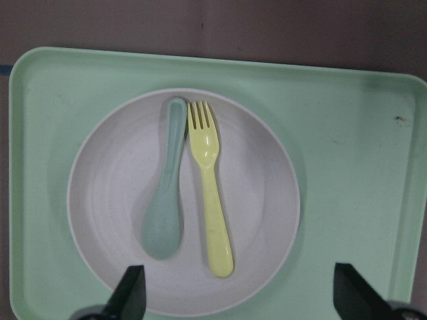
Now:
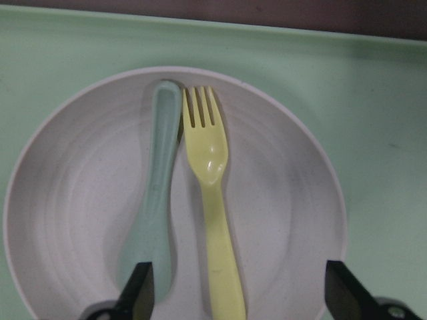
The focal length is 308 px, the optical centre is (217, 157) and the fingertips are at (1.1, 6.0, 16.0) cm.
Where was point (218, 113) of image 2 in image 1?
[212, 119]
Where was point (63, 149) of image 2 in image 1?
[106, 145]
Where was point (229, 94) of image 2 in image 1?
[219, 106]
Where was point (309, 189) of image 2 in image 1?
[275, 172]
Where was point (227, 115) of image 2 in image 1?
[218, 121]
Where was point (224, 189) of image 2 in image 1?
[216, 172]
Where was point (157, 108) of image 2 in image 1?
[170, 116]
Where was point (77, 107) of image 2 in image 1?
[118, 115]
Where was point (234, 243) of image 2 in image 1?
[224, 211]
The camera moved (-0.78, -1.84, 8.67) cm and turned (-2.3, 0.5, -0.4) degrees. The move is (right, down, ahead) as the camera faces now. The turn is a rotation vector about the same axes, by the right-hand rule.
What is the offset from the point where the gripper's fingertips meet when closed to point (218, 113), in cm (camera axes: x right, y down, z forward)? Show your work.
Match in image 1: (212, 119)
Lens distortion: small
Corrected for the turn = (212, 119) rotated by (2.3, -0.5, 0.4) degrees = (210, 106)
Parallax in x = 210 − 218 = -8 px, too small to triangulate
Estimated depth ≈ 18.3 cm
Right of the camera = (x − centre x) × depth / focal length = (218 − 217) × 18.3 / 308 = 0.1 cm
Down from the camera = (y − centre y) × depth / focal length = (113 − 157) × 18.3 / 308 = -2.6 cm
Offset = (right, down, depth) − fingertips = (0.1, -2.6, 18.3) − (1.1, 6.0, 16.0) = (-1.0, -8.6, 2.3) cm
Would closing now pinch that exact spot? no
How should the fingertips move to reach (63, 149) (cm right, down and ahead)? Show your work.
Match in image 1: (106, 145)
Lens distortion: small
Corrected for the turn = (106, 145) rotated by (2.3, -0.5, 0.4) degrees = (103, 132)
Parallax in x = 103 − 63 = 40 px
Pixels from centre = 103 − 217 = -114 px
Depth = (focal length × move right − pixels from centre × move ahead) / parallax = (308 × (-0.78) − (-114) × 8.67) / 40 = (-240.24 − (-988.38)) / 40 = 748.14 / 40 = 18.7 cm
Right of the camera = (x − centre x) × depth / focal length = (63 − 217) × 18.7 / 308 = -9.3 cm
Down from the camera = (y − centre y) × depth / focal length = (149 − 157) × 18.7 / 308 = -0.5 cm
Offset = (right, down, depth) − fingertips = (-9.3, -0.5, 18.7) − (1.1, 6.0, 16.0) = (-10.4, -6.5, 2.7) cm
Would closing now pinch that exact spot? no
